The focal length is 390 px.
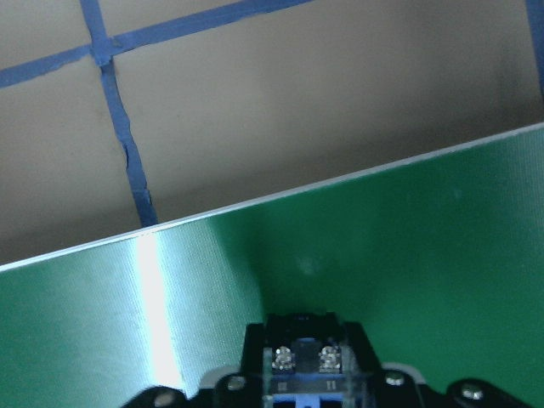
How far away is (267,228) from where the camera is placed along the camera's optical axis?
0.541 feet

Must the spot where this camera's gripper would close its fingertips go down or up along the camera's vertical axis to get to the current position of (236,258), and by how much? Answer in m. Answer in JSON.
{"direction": "up", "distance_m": 0.036}

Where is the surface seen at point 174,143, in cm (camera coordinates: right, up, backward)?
(-5.9, 3.4, -22.8)

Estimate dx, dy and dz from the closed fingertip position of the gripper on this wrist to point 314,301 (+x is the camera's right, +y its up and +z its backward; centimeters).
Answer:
(0.5, 1.7, -0.8)

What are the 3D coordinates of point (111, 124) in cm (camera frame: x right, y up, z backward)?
(-9.6, 4.4, -22.7)

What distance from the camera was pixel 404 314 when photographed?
16.8cm

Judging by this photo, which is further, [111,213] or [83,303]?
[111,213]

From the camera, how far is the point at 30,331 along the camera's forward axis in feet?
0.556

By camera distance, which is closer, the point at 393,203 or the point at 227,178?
the point at 393,203

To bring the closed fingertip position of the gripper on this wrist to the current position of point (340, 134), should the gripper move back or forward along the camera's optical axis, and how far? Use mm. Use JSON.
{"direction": "forward", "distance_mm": 68}

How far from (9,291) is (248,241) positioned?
0.104m

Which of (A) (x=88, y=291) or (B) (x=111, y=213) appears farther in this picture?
(B) (x=111, y=213)

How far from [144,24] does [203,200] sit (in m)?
0.105

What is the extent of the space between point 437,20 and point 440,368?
18.3 cm

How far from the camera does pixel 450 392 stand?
0.106 m

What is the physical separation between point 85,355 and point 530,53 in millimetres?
280

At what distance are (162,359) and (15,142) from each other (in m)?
0.156

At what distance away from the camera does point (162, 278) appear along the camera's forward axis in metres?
0.167

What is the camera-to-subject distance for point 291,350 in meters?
0.138

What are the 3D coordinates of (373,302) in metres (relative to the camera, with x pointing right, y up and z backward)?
(0.041, -0.043, -0.168)

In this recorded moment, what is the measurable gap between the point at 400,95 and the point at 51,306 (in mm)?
207

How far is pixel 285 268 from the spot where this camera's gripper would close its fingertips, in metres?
0.033

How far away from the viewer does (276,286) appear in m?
0.168

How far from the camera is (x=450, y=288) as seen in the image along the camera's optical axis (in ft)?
0.549

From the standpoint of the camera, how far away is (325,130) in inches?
8.95
